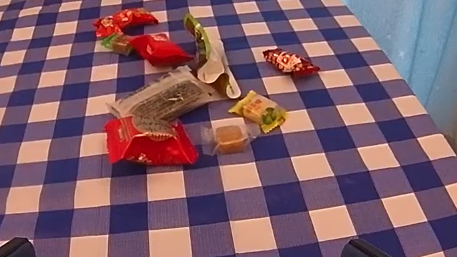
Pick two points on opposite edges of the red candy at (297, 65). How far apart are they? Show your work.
Physical span: about 5.5 cm
Endpoints: (263, 54), (317, 72)
Apparent span = sqrt((317 - 263)^2 + (72 - 54)^2) = 57 px
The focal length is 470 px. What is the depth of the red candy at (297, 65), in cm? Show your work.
Distance from the camera = focal length * physical span / apparent span = 470 * 5.5 / 57 = 45.4 cm
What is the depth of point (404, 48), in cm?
102.3
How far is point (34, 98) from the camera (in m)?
0.44
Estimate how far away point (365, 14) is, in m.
1.01
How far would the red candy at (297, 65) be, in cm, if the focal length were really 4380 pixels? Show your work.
Distance from the camera = focal length * physical span / apparent span = 4380 * 5.5 / 57 = 422.6 cm
